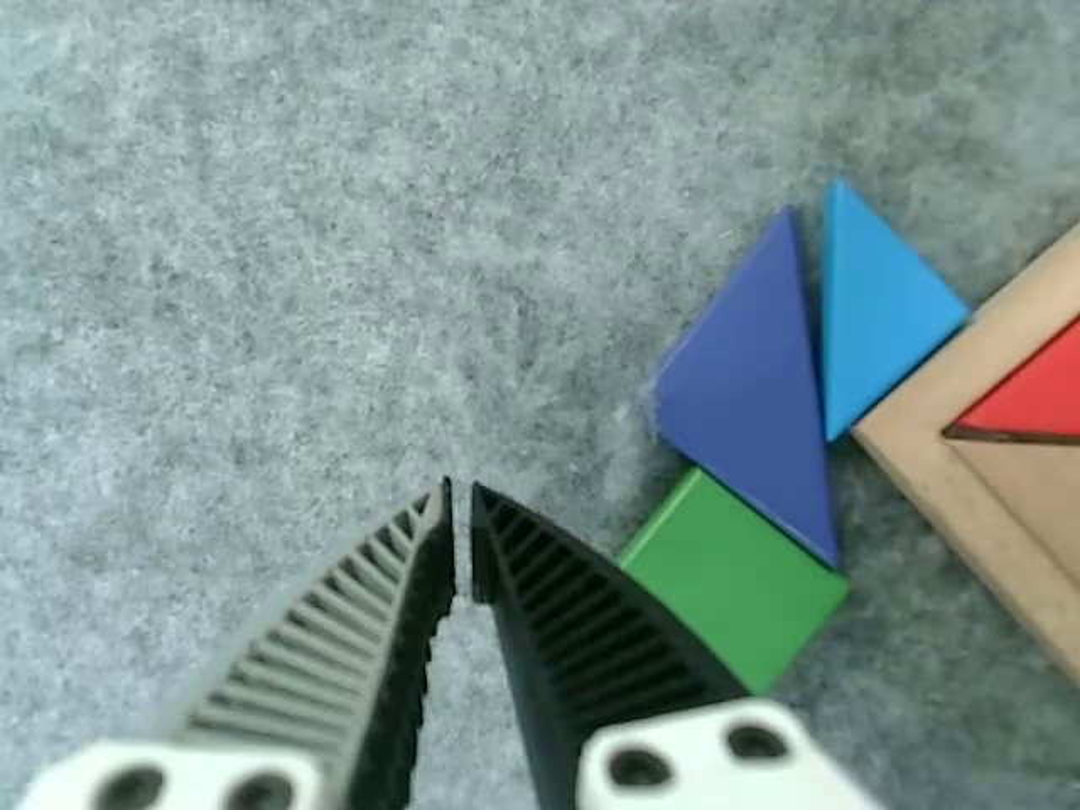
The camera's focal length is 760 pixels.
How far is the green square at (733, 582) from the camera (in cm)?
13.3
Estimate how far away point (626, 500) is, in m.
0.150
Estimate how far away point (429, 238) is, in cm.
15.3
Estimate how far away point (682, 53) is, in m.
0.148
